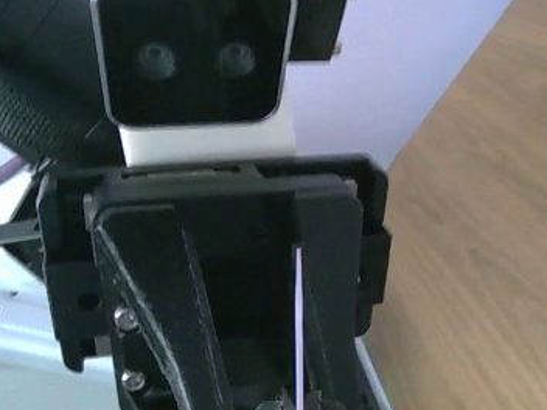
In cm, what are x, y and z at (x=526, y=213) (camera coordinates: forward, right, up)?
(45.4, 19.2, -0.7)

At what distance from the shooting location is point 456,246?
1.677ft

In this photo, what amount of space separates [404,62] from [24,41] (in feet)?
1.79

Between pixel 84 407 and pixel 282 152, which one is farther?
pixel 84 407

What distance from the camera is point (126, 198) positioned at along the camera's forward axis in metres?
0.15

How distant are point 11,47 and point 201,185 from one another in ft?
0.32

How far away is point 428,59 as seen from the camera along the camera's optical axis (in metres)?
0.69

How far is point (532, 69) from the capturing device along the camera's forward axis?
21.23 inches

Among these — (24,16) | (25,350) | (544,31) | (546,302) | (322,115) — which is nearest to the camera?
(24,16)

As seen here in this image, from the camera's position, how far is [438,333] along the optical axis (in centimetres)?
47.4

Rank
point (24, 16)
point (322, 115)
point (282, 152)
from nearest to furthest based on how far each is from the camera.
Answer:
1. point (282, 152)
2. point (24, 16)
3. point (322, 115)

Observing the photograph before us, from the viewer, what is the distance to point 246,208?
0.16 metres

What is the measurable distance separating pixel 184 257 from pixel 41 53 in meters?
0.11

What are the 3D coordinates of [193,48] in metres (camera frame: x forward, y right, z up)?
(0.143, -0.018, 0.036)

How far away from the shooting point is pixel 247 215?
16.0cm

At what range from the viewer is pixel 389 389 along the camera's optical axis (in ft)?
1.62

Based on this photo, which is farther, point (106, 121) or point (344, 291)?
point (106, 121)

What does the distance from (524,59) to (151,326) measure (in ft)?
1.71

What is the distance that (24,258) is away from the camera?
1.012 feet

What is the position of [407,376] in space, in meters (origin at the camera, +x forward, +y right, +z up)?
(0.480, 0.108, -0.138)

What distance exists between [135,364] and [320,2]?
10.4 centimetres

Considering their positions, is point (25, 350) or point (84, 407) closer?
point (25, 350)

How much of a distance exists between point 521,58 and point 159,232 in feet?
1.68
